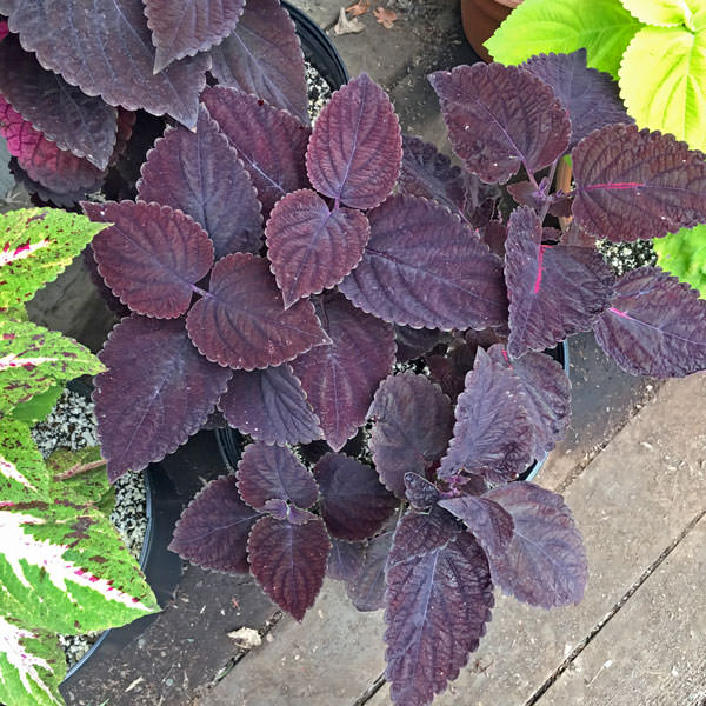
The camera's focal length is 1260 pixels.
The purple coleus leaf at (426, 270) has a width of 7.6 cm.
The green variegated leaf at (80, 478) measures 4.6 cm across.
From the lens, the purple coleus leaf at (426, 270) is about 79.2 cm away.
